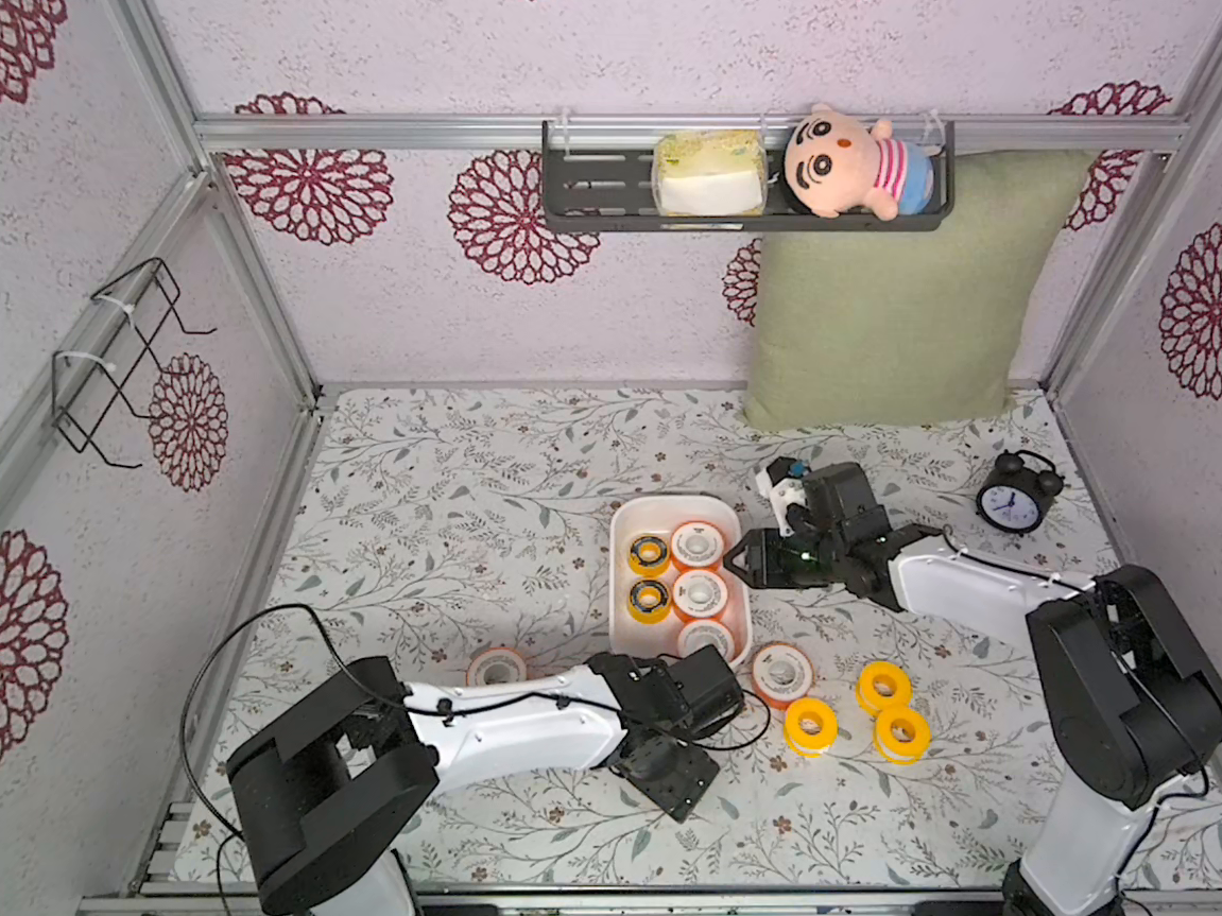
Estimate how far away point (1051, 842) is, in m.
0.622
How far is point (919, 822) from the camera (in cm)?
83.4
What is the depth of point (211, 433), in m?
1.027
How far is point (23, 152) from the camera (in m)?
0.711
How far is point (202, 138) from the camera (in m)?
0.938
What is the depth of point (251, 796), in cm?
46.2
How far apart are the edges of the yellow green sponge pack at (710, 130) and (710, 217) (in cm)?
10.2
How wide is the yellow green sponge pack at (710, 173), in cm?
13.3
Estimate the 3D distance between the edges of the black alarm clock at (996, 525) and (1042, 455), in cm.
11.0
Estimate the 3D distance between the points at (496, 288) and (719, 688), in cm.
70.2
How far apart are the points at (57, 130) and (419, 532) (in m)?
0.580
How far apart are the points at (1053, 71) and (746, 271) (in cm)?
43.7
